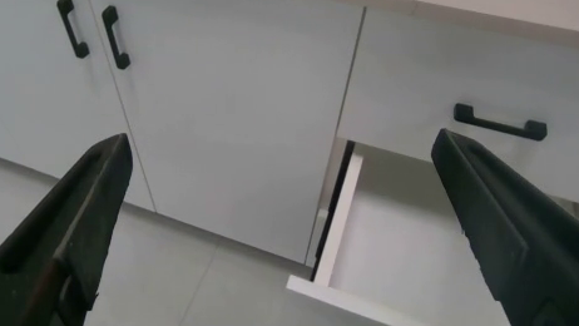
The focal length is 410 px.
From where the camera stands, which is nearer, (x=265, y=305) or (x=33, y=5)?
(x=33, y=5)

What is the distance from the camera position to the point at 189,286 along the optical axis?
3.169 ft

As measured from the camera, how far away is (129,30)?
1.889 feet

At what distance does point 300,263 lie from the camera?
1.028 meters

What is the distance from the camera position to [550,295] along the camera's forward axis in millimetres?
83

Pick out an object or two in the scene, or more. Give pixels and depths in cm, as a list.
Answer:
- white drawer (405,261): 68.9 cm

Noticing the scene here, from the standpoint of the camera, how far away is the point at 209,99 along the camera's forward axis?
635mm

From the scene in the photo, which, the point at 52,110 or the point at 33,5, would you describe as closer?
the point at 33,5

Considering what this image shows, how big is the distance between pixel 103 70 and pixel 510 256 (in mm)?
690

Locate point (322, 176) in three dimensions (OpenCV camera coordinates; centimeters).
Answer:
(5.2, 2.2, 69.8)

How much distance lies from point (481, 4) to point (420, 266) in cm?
41.4

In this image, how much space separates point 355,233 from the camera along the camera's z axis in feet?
2.325

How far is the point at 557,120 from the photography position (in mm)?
499

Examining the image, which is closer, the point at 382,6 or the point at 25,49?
the point at 382,6

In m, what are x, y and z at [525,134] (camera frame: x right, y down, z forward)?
(0.275, -0.033, 0.504)

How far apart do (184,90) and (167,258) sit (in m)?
0.526

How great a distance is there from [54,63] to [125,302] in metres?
0.561

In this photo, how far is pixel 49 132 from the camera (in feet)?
2.780
